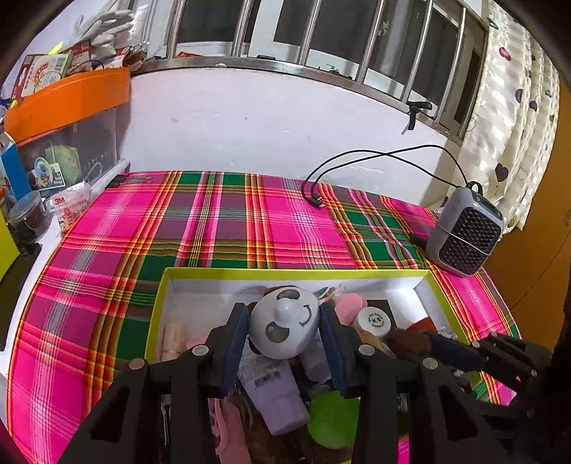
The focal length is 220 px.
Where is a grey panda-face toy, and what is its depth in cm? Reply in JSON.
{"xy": [284, 327], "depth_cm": 10.9}
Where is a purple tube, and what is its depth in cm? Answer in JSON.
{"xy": [273, 396], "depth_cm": 9.3}
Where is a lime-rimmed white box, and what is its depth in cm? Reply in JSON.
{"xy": [296, 274], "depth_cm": 18.4}
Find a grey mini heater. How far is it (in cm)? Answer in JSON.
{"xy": [464, 236], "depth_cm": 23.9}
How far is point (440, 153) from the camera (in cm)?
49.9
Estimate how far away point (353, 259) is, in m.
0.260
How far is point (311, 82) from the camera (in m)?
0.360
